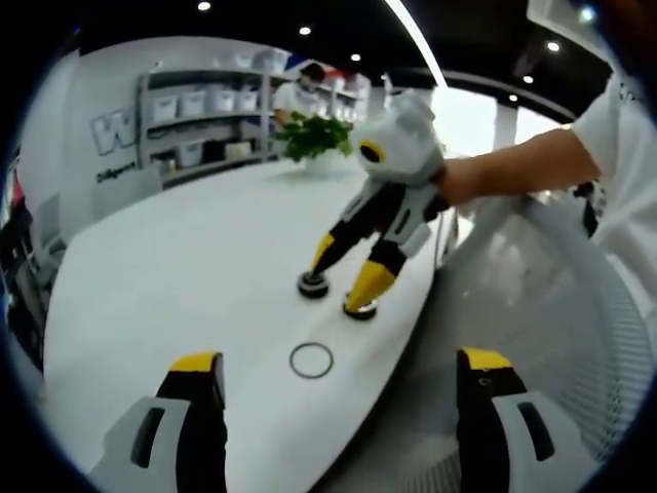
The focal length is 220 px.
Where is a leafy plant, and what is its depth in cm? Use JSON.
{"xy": [313, 136], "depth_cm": 81.8}
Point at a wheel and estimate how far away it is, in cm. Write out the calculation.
Position in the image: (311, 285)
Endpoints: (297, 285), (327, 285)
Size in the image = 327 - 297 = 30 px
Physical size ~ 4.1 cm
Depth = focal length * physical size / size in the image = 220 * 4.1 / 30 = 30.1 cm
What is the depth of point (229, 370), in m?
0.184
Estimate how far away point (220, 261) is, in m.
0.351
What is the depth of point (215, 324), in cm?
23.4
